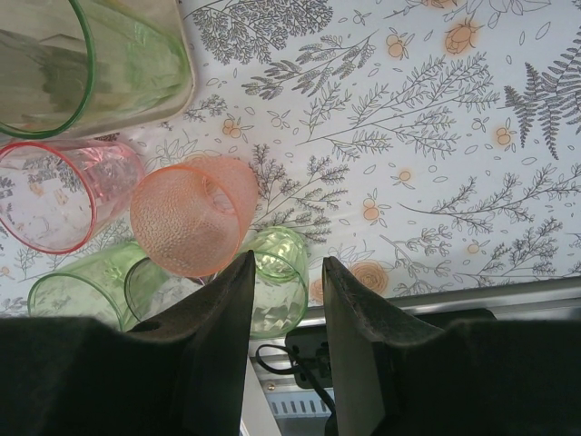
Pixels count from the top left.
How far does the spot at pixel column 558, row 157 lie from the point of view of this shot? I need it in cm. The spot at pixel column 558, row 157 sits about 27.5 cm away.
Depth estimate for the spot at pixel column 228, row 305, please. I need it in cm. 9.1 cm from the camera.
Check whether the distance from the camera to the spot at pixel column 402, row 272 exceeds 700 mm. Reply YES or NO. NO
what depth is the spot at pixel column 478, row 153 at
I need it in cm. Approximately 28.3 cm.
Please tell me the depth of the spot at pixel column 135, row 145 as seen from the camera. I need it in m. That's 0.325 m.
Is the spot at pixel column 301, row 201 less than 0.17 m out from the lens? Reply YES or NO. NO
